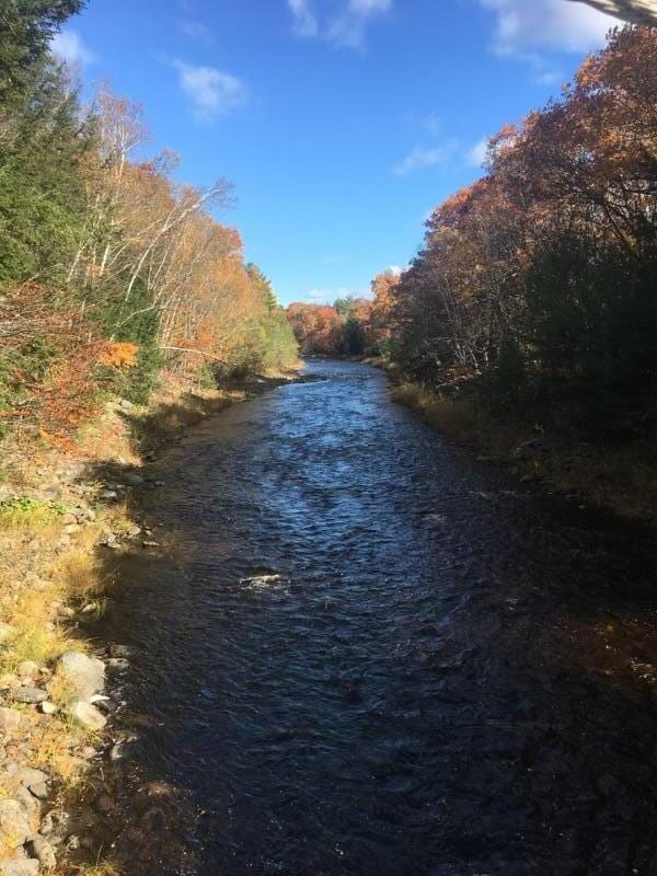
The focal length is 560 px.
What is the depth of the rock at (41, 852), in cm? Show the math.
Opposite edges: (29, 838), (55, 867)
Actual size ≈ 31.7 cm
Size in the image = sqrt((55 - 29)^2 + (867 - 838)^2) = 39 px
Depth = focal length * actual size / size in the image = 560 * 31.7 / 39 = 455.2 cm
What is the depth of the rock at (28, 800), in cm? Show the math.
Opposite edges: (17, 788), (39, 816)
Actual size ≈ 32.2 cm
Size in the image = sqrt((39 - 17)^2 + (816 - 788)^2) = 36 px
Depth = focal length * actual size / size in the image = 560 * 32.2 / 36 = 500.9 cm
